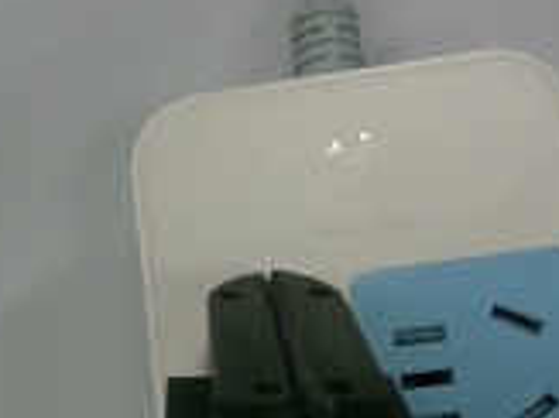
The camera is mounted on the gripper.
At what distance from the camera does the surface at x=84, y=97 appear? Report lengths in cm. 15.4 centimeters from the camera.
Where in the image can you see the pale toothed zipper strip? I don't see the pale toothed zipper strip anywhere in the frame.
